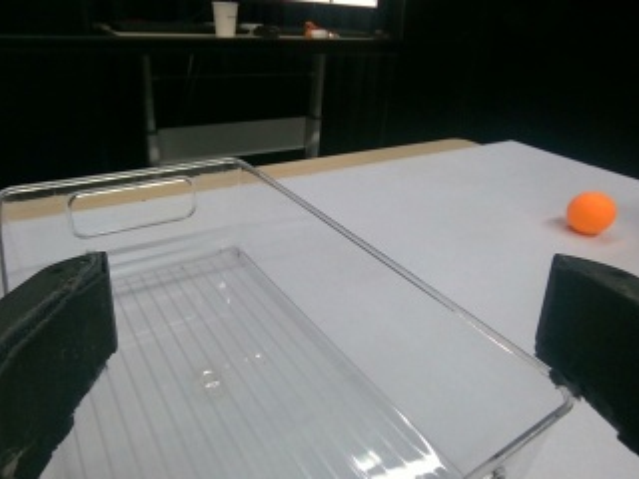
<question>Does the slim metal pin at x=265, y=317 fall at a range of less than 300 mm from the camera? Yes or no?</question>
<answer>This image doesn't seem to have a slim metal pin in it.</answer>
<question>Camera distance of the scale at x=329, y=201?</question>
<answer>I don't see the scale anywhere in the frame.</answer>
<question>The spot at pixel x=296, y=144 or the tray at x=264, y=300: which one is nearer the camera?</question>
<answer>the tray at x=264, y=300</answer>
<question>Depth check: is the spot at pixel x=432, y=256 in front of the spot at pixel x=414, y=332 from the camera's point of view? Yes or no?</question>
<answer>no</answer>
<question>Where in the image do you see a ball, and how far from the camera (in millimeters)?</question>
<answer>x=590, y=212, 427 mm</answer>
